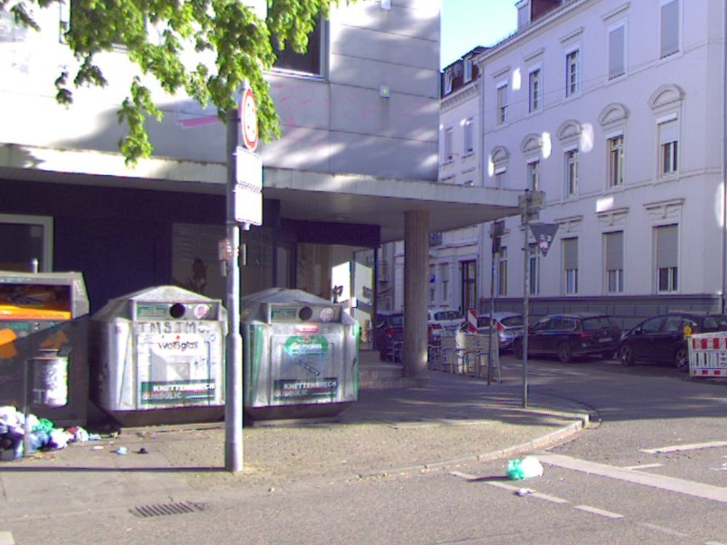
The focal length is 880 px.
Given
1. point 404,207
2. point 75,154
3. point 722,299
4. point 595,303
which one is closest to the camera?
point 75,154

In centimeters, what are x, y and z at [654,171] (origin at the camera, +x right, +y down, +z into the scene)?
(971, -326, 2881)

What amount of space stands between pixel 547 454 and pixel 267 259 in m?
7.32

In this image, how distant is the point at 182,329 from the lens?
1053cm

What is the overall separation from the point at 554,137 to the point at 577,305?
6.78 m

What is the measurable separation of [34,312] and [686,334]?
1581 centimetres

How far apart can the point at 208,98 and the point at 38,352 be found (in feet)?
14.2

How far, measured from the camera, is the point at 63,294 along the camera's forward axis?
10706 mm

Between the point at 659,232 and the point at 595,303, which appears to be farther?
the point at 595,303

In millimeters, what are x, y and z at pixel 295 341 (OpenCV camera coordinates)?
(-824, 823, 11060)

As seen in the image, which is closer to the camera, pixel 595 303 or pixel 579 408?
pixel 579 408

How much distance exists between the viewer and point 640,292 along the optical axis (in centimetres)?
2928

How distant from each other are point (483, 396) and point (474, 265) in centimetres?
2817

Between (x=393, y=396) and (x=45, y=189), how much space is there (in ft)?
19.6

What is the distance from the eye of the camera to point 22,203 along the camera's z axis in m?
13.6

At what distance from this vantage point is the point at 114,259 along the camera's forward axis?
14.2 meters

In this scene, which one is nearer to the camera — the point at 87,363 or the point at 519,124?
the point at 87,363

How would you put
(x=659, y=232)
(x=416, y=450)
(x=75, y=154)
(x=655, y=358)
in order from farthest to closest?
(x=659, y=232), (x=655, y=358), (x=75, y=154), (x=416, y=450)

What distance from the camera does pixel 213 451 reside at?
29.4 ft

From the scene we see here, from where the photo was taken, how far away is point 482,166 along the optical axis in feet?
136

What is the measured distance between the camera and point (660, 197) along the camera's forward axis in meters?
28.4

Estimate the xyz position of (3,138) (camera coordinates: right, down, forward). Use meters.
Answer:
(-5.18, -1.86, 13.51)

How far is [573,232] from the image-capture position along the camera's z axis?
33.3 metres
